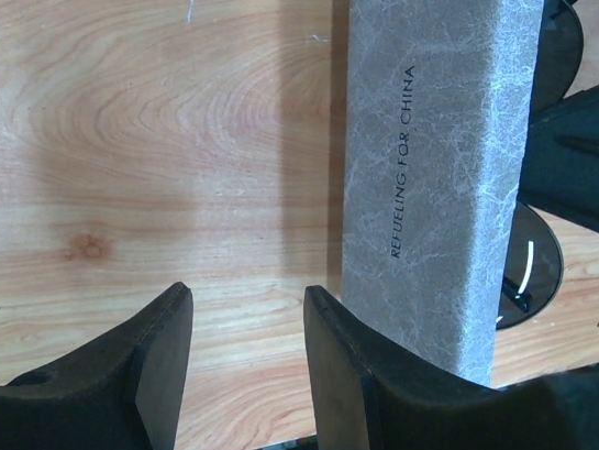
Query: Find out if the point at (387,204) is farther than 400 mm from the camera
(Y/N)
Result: N
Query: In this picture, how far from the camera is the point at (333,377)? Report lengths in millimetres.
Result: 96
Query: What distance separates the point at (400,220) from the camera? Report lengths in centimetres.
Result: 17.5
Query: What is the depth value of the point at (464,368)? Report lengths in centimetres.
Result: 16.5
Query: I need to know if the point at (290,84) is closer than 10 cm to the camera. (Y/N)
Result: N
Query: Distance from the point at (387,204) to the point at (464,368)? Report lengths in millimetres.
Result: 62
